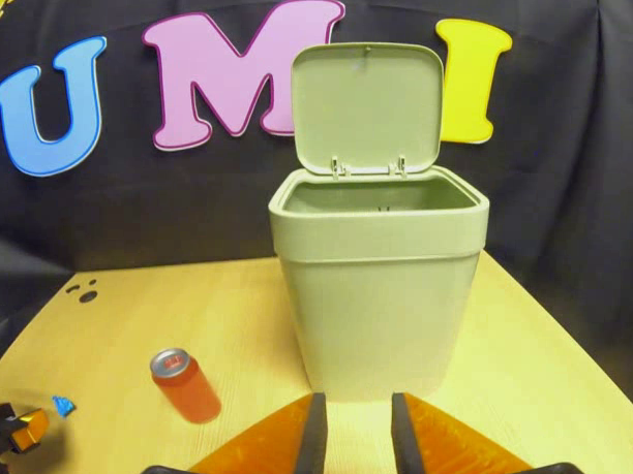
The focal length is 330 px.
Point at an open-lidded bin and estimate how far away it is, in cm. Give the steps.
Location: (377, 215)
Edges: (271, 223), (488, 217)
Apparent size = √((488 - 271)² + (223 - 217)²) = 217 px
Physical size ≈ 18.6 cm
Depth = focal length · physical size / apparent size = 330 · 18.6 / 217 = 28.3 cm
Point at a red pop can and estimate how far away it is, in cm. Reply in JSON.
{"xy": [178, 375], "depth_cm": 31.1}
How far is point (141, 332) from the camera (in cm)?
52.9
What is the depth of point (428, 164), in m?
0.432
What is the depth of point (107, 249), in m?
0.659
